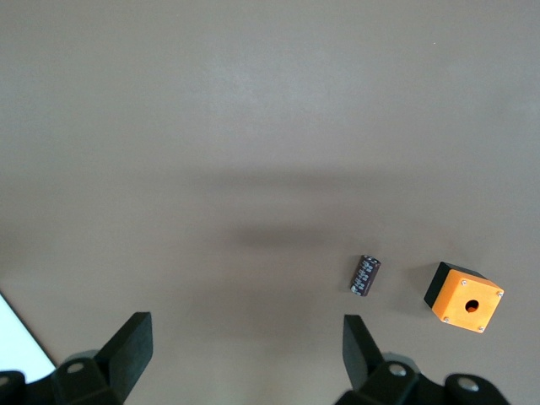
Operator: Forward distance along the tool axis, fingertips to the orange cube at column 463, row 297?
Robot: About 12.2 in, forward only.
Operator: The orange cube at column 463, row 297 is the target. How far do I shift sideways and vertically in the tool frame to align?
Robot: Shift 11.9 in to the right and 4.7 in down.
